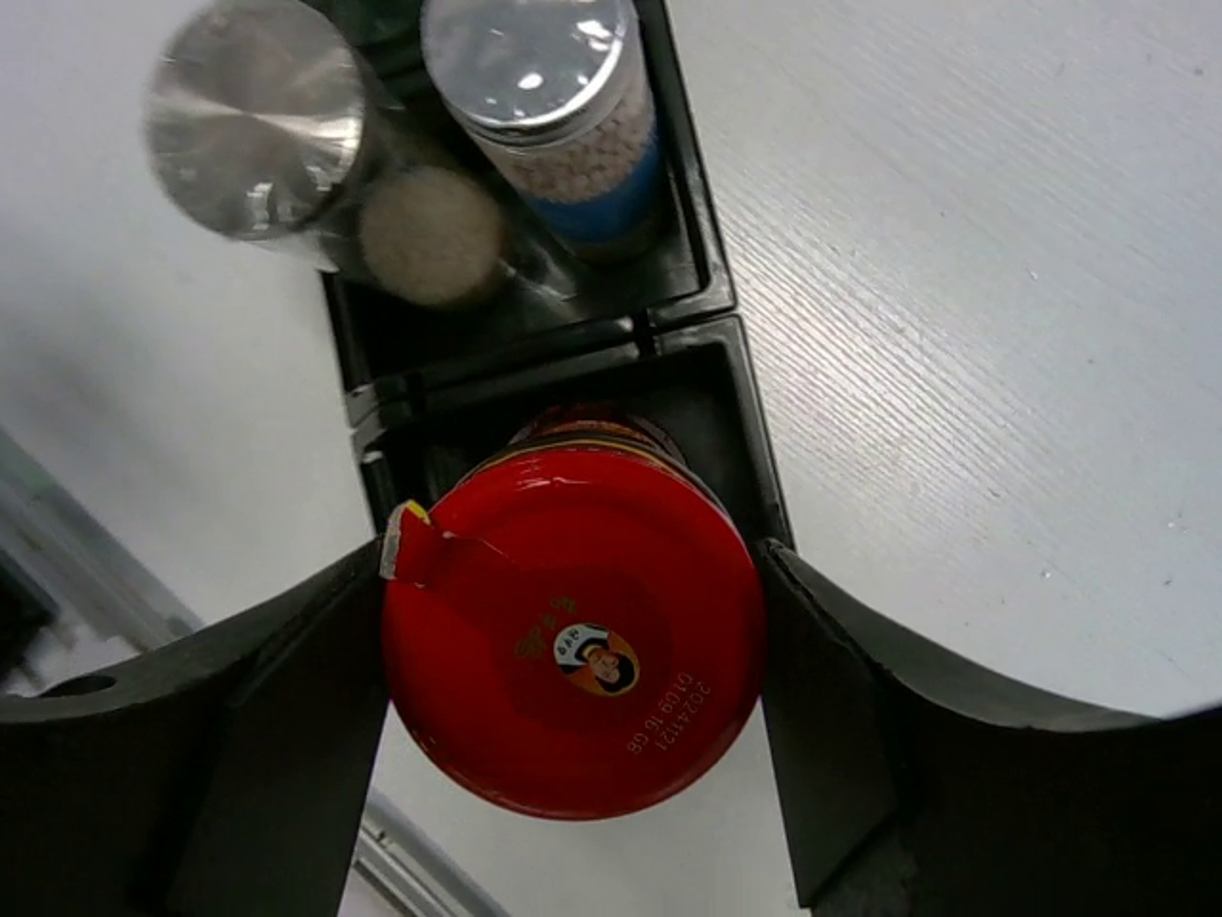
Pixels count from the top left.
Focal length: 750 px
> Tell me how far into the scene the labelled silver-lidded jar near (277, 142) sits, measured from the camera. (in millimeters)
Approximately 205 millimeters.
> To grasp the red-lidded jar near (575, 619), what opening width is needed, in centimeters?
Approximately 6.3 centimeters.
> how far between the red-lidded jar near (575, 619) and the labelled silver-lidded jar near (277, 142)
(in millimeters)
Approximately 167 millimeters.
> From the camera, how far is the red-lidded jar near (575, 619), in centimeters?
Approximately 12.0 centimeters.
